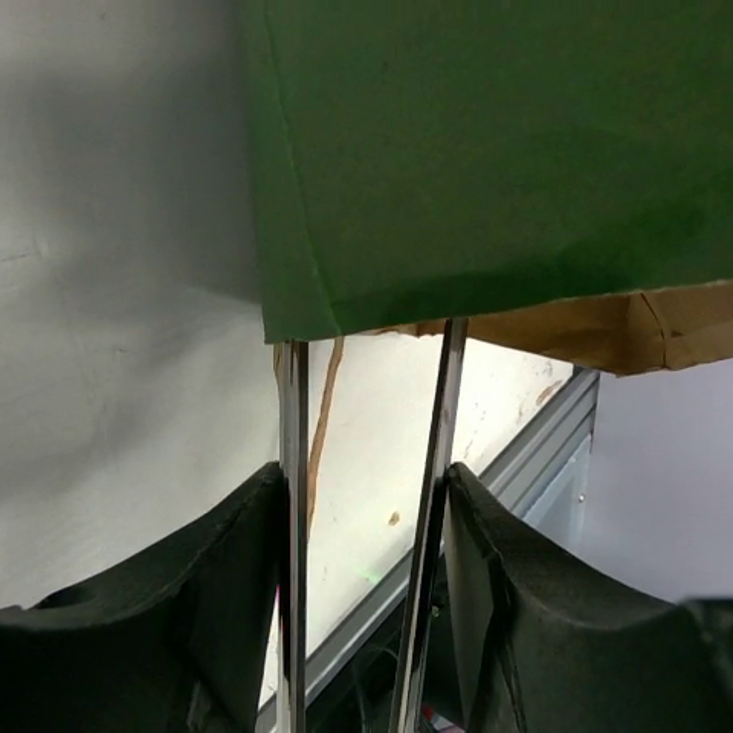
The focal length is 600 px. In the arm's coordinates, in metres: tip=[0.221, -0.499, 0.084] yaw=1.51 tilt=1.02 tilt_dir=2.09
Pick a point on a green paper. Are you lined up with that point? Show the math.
Green paper: pixel (464, 159)
Where the gripper would land if it went straight down: (187, 398)
Gap right in the picture ~ -0.015 m, ignoring height (the point only appears right of the landing spot because of the viewpoint)
Gap up in the picture ~ 0.073 m
Picture right, in the arm's axes = (cos(yaw), sin(yaw)) = (cos(1.51), sin(1.51)) = (0.061, 0.998)
Picture up, in the arm's axes = (-sin(yaw), cos(yaw)) = (-0.998, 0.061)
Move = gap right * picture right + gap up * picture up = -0.015 * (0.061, 0.998) + 0.073 * (-0.998, 0.061) = (-0.074, -0.011) m
New position = tip + move = (0.221, -0.499) + (-0.074, -0.011) = (0.147, -0.510) m
Distance to move = sqrt((-0.074)**2 + (-0.011)**2) = 0.075 m
Lined up (within 0.02 m)? 0.075 >= 0.02, so no
